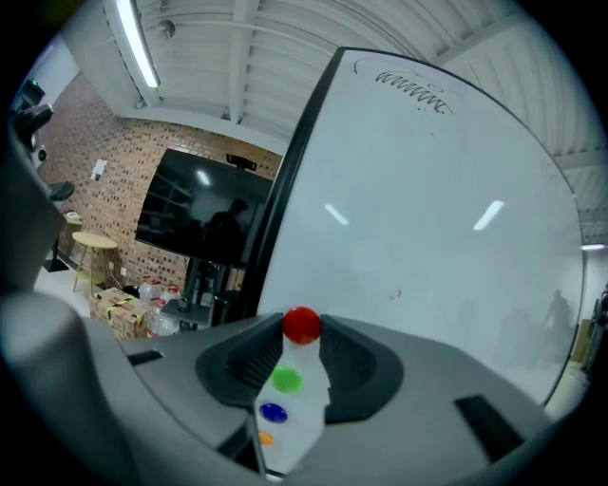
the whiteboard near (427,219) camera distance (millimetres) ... 96
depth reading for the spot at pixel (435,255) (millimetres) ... 90
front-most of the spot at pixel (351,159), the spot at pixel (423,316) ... spot at pixel (423,316)
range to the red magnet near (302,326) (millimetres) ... 101
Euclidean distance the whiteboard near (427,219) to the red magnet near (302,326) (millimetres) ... 134
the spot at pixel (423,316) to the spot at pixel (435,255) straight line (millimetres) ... 49
